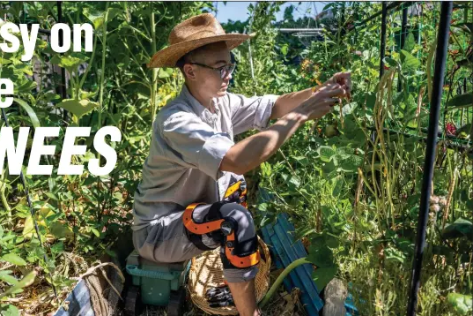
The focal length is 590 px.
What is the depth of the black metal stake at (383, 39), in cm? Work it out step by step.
Endpoints: (385, 1), (381, 76)
Real size ≈ 28.8 cm
Apparent size = √((385 − 381)² + (76 − 1)²) = 75 px
Depth = focal length × real size / apparent size = 590 × 28.8 / 75 = 226.6 cm
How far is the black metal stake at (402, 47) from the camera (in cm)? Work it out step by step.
Endpoints: (406, 2), (399, 91)
Real size ≈ 37.9 cm
Apparent size = √((406 − 399)² + (91 − 2)²) = 89 px
Depth = focal length × real size / apparent size = 590 × 37.9 / 89 = 251.2 cm
